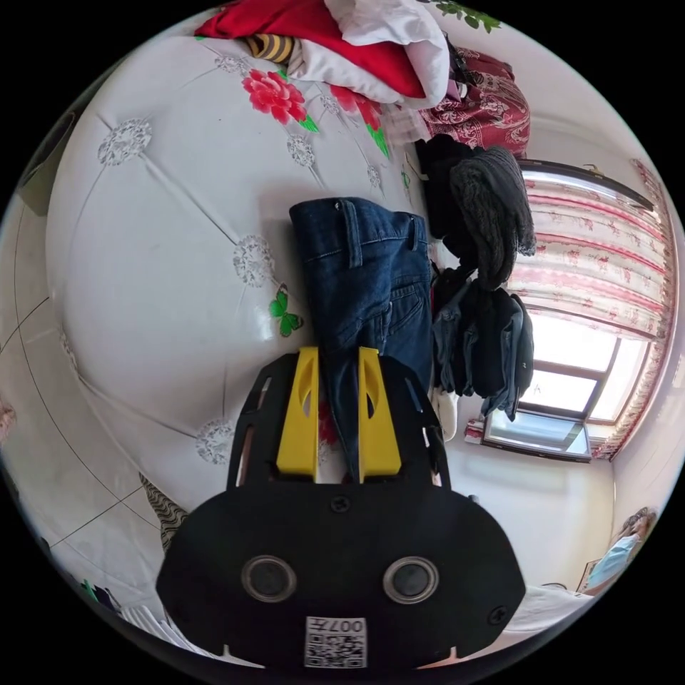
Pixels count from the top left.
- deeper object, point x=247, y=378 vs point x=458, y=439: Point x=458, y=439.
- nearer of point x=288, y=245 and point x=333, y=200: Point x=333, y=200.
- which farther point x=486, y=286 or point x=284, y=235: Point x=486, y=286.
- point x=386, y=195 observed depth: 264 mm.
- point x=458, y=439 distance from point x=284, y=235: 2976 mm.
